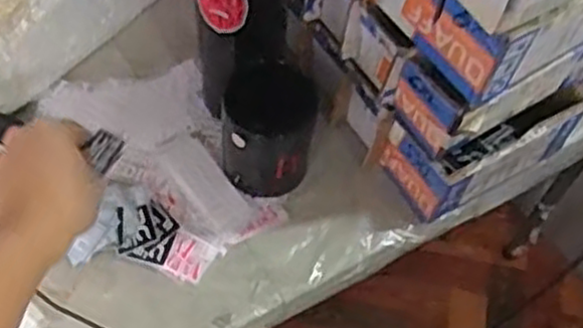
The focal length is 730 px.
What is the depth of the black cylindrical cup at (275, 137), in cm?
63.8
